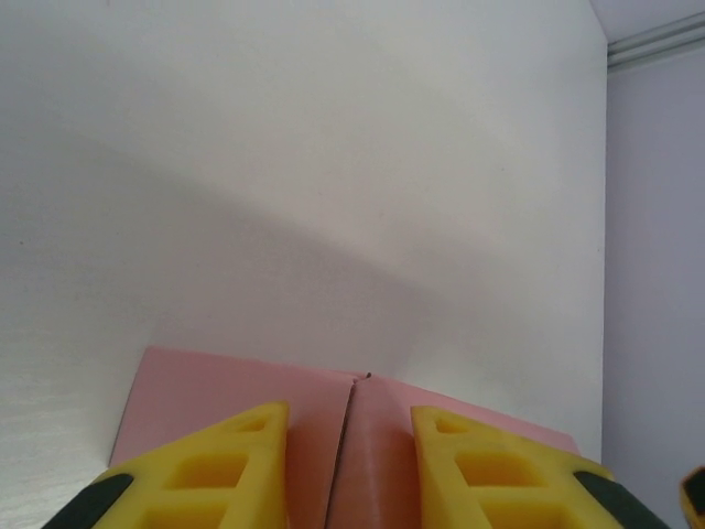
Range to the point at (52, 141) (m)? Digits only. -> 0.136
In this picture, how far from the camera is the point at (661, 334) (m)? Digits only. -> 0.606
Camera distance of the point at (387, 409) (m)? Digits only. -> 0.091
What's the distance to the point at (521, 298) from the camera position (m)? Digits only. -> 0.409
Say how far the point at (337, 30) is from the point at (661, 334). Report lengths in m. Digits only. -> 0.626
